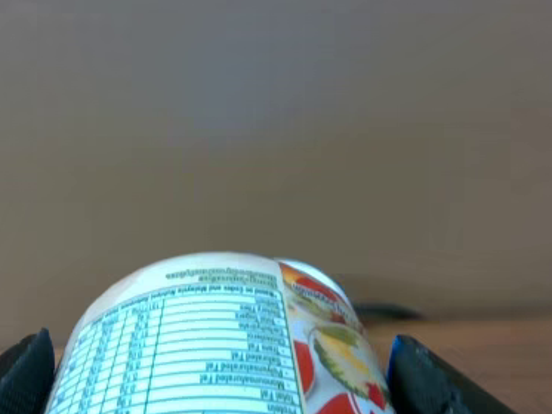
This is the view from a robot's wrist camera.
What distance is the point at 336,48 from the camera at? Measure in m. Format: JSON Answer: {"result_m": 0.185}
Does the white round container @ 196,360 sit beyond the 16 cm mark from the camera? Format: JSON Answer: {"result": false}
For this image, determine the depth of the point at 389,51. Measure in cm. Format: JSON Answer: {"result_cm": 18.6}
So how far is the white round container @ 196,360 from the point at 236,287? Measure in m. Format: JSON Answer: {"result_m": 0.015}
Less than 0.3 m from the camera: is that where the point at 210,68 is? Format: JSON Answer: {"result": true}
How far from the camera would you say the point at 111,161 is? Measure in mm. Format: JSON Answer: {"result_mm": 212}
